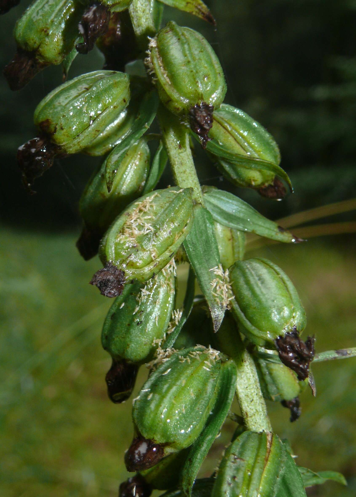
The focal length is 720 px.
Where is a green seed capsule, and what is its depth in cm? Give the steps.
Location: (173, 405)
Edges: (134, 470), (208, 349)
Size in the image = √((208 − 134)² + (470 − 349)²) = 142 px
Physical size ≈ 1.5 cm
Depth = focal length × physical size ÷ size in the image = 720 × 1.5 ÷ 142 = 7.6 cm
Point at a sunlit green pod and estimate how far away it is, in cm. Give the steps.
Location: (112, 200)
Edges: (78, 249), (146, 141)
Size in the image = √((146 − 78)² + (249 − 141)²) = 128 px
Physical size ≈ 1.5 cm
Depth = focal length × physical size ÷ size in the image = 720 × 1.5 ÷ 128 = 8.4 cm
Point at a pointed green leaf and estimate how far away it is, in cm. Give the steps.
Location: (207, 263)
Edges: (196, 204), (218, 329)
Size in the image = √((218 − 196)² + (329 − 204)²) = 127 px
Physical size ≈ 1.4 cm
Depth = focal length × physical size ÷ size in the image = 720 × 1.4 ÷ 127 = 7.9 cm
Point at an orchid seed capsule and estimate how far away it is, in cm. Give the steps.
Location: (187, 76)
Edges: (167, 23), (205, 145)
Size in the image = √((205 − 167)² + (145 − 23)²) = 128 px
Physical size ≈ 1.3 cm
Depth = focal length × physical size ÷ size in the image = 720 × 1.3 ÷ 128 = 7.3 cm
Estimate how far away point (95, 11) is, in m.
0.074
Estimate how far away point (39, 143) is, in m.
0.080
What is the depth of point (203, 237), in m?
0.079
